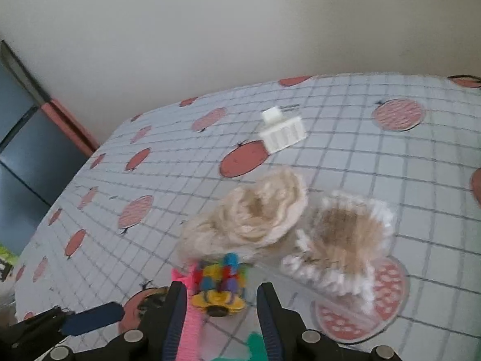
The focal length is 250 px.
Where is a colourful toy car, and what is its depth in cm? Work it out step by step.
Location: (222, 281)
Edge pixels: (197, 285), (245, 284)
Size in pixels = √((245 - 197)² + (285 - 284)²) = 48 px
Actual size ≈ 3.5 cm
Depth = focal length × actual size / size in pixels = 250 × 3.5 / 48 = 18.2 cm
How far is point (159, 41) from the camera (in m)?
0.52
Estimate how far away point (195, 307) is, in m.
0.18
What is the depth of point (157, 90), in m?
0.68
